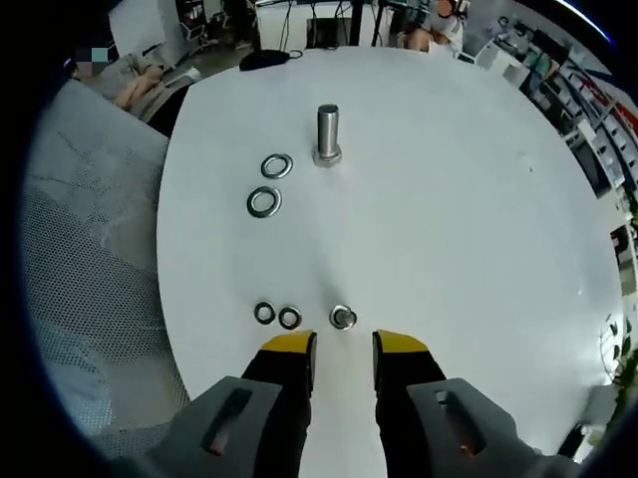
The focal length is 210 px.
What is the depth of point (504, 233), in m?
0.204
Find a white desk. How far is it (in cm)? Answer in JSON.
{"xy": [478, 229], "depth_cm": 20.3}
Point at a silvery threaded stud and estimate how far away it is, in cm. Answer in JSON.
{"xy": [327, 135], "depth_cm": 18.8}
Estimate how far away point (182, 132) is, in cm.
25.0
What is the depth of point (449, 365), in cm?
15.3
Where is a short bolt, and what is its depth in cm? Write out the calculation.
Location: (343, 318)
Edges: (332, 308), (351, 327)
Apparent size = √((351 - 332)² + (327 - 308)²) = 27 px
True size ≈ 2.2 cm
Depth = focal length × true size / apparent size = 210 × 2.2 / 27 = 17.1 cm
